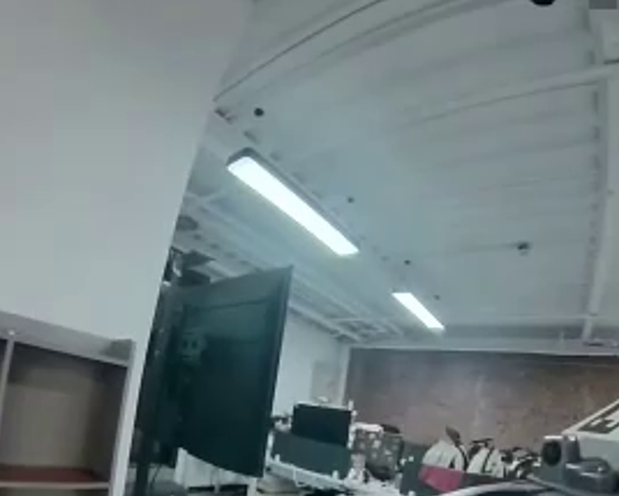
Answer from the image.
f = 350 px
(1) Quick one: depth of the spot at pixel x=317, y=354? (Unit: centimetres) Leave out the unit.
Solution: 484.1
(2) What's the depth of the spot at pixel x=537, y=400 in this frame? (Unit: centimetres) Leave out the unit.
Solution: 393.5
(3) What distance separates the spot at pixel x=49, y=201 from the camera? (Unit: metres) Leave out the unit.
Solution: 0.736
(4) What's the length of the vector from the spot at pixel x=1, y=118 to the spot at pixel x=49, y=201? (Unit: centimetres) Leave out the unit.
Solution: 24.2
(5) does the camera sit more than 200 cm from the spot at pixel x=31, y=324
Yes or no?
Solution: no
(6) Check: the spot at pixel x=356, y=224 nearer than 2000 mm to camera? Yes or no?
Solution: no
